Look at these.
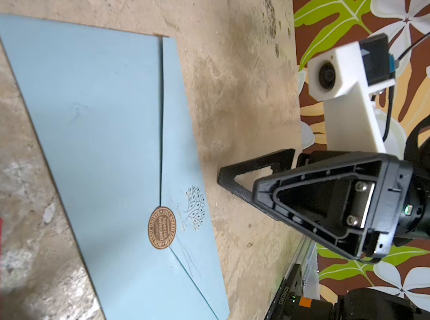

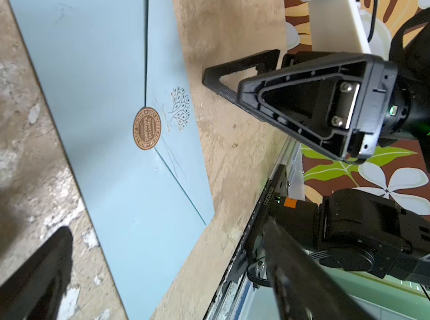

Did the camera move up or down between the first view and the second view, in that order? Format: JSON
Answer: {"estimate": "down"}
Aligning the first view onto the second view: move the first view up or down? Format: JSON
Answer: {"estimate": "up"}
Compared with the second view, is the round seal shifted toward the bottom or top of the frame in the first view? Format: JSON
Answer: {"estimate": "bottom"}
